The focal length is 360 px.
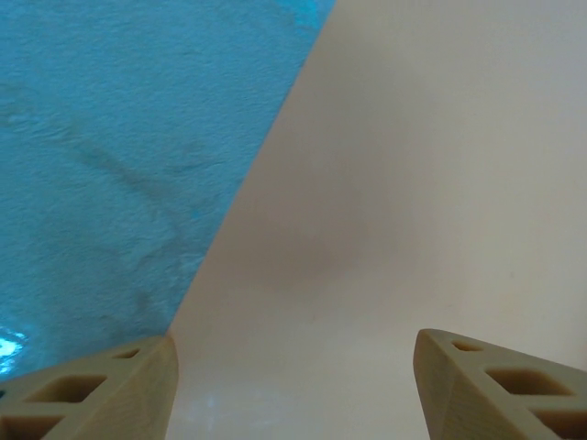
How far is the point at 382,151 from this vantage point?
0.371 feet

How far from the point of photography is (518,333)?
0.15 meters

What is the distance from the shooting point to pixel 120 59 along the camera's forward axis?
8.4 centimetres

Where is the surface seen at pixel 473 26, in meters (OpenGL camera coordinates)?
(0.062, 0.065, -0.120)

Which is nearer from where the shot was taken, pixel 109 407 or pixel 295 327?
pixel 109 407

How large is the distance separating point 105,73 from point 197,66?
0.02 meters

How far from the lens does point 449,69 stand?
11.8cm

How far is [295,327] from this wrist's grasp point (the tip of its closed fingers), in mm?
17

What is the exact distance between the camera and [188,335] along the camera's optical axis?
99 mm

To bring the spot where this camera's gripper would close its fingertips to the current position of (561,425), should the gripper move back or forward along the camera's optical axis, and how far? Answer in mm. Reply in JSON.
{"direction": "back", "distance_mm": 34}

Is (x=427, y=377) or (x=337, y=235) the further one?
(x=337, y=235)

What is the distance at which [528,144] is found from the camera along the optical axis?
0.14m

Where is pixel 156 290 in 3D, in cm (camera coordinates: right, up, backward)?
(-3.5, -1.9, -9.4)

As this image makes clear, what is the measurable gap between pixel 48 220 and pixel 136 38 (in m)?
0.05

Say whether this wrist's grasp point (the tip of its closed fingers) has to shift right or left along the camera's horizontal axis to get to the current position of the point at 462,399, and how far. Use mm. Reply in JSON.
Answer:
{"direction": "right", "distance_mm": 33}

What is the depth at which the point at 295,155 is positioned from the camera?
10.3 centimetres

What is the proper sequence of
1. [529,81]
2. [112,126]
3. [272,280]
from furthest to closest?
1. [529,81]
2. [272,280]
3. [112,126]

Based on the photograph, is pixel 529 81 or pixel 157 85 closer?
pixel 157 85

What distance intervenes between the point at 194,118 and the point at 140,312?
0.05 m

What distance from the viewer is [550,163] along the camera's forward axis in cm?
14.2

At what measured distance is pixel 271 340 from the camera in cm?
10.8

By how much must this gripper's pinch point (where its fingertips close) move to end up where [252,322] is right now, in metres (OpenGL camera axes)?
(-0.012, 0.004, -0.011)

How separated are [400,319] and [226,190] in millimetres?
76

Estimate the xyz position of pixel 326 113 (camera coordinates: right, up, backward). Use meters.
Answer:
(0.011, 0.031, -0.105)

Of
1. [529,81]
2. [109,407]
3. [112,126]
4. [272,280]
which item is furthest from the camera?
[529,81]

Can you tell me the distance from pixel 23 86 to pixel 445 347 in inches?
4.33

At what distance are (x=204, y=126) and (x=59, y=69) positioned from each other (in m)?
0.03
